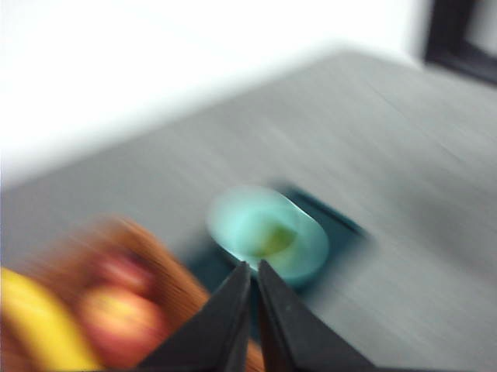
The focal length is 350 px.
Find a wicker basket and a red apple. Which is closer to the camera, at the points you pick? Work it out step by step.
Wicker basket: at (64, 271), depth ≈ 41.0 cm
Red apple: at (125, 325), depth ≈ 33.4 cm
Compare the depths: 33.4 < 41.0
Closer: red apple
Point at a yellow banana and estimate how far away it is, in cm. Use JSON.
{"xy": [45, 327], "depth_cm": 34.7}
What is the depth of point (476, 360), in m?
0.371
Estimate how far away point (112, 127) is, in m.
0.745
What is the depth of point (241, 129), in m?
0.770
